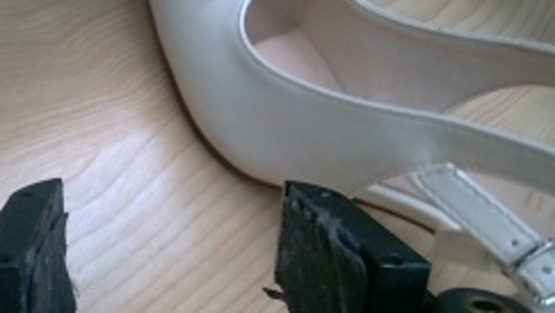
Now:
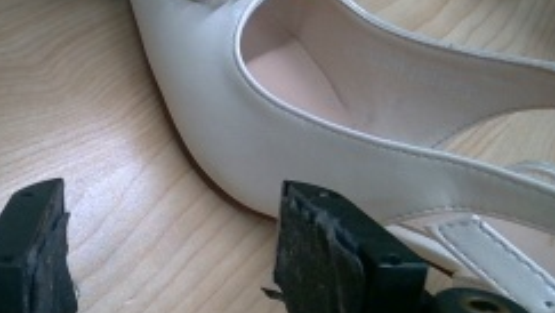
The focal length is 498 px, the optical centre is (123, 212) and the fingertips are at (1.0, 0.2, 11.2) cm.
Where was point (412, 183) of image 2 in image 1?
[396, 143]
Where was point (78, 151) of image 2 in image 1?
[93, 118]
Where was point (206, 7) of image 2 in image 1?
out of view
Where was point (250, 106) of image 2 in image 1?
[252, 77]
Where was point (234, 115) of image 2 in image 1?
[237, 86]
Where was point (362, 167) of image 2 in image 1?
[353, 131]
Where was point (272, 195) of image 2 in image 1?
[274, 167]
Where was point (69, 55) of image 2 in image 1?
[87, 34]
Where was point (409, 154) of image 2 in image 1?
[395, 116]
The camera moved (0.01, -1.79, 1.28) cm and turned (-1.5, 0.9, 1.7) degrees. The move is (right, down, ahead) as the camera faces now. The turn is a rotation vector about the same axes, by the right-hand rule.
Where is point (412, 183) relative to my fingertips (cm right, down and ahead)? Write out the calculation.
In image 1: (396, 143)
Lens distortion: small
Without the rotation = (396, 143) rotated by (1.5, -0.9, -1.7) degrees = (385, 122)
Parallax in y = 122 − 183 = -61 px
Pixels from centre = 122 − 212 = -90 px
Depth = (focal length × move down − pixels from centre × move ahead) / parallax = (498 × (-1.79) − (-90) × 1.28) / (-61) = (-891.42 − (-115.2)) / (-61) = -776.22 / (-61) = 12.7 cm
Right of the camera = (x − centre x) × depth / focal length = (412 − 123) × 12.7 / 498 = 7.4 cm
Down from the camera = (y − centre y) × depth / focal length = (183 − 212) × 12.7 / 498 = -0.7 cm
Offset = (right, down, depth) − fingertips = (7.4, -0.7, 12.7) − (1.0, 0.2, 11.2) = (6.4, -0.9, 1.5) cm
Between the fingers? no
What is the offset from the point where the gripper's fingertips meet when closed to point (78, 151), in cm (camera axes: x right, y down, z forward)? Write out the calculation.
In image 1: (93, 118)
Lens distortion: small
Without the rotation = (93, 118) rotated by (1.5, -0.9, -1.7) degrees = (82, 105)
Parallax in y = 105 − 151 = -46 px
Pixels from centre = 105 − 212 = -107 px
Depth = (focal length × move down − pixels from centre × move ahead) / parallax = (498 × (-1.79) − (-107) × 1.28) / (-46) = (-891.42 − (-136.96)) / (-46) = -754.46 / (-46) = 16.4 cm
Right of the camera = (x − centre x) × depth / focal length = (78 − 123) × 16.4 / 498 = -1.5 cm
Down from the camera = (y − centre y) × depth / focal length = (151 − 212) × 16.4 / 498 = -2.0 cm
Offset = (right, down, depth) − fingertips = (-1.5, -2.0, 16.4) − (1.0, 0.2, 11.2) = (-2.5, -2.2, 5.2) cm
Between the fingers? no
